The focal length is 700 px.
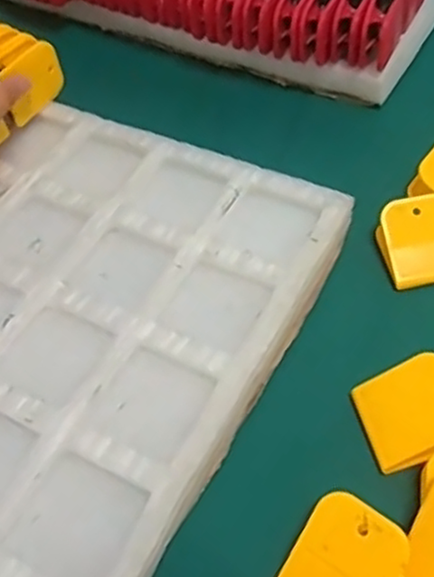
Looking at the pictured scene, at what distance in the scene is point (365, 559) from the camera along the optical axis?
326 mm

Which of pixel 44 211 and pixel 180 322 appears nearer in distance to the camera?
pixel 180 322

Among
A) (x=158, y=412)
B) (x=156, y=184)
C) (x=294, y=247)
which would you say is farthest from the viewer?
(x=156, y=184)

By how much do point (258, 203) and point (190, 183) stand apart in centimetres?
5.1

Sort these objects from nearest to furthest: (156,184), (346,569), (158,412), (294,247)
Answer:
(346,569) < (158,412) < (294,247) < (156,184)

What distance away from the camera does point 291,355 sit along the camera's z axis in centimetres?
41.8

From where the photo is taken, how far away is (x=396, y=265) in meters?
0.43

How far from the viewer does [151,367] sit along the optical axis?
0.40 m

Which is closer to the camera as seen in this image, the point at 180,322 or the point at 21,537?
the point at 21,537

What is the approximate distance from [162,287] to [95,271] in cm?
4.9

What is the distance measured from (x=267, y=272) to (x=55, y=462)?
0.513 feet

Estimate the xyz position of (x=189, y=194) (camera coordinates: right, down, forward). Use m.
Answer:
(-0.018, -0.064, 0.464)

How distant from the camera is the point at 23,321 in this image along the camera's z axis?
423 millimetres

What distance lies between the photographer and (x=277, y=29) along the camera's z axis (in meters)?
0.52

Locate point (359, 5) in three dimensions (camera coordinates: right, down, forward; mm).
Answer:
(105, -210, 493)

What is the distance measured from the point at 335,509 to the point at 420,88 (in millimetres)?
366

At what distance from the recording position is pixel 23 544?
35.3 cm

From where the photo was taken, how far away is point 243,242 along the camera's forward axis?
43.5cm

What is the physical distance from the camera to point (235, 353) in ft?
1.28

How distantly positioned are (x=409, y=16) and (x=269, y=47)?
0.386 feet

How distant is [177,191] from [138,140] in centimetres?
6.5

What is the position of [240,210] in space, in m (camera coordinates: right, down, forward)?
(0.016, -0.051, 0.452)

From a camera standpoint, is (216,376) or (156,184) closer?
(216,376)
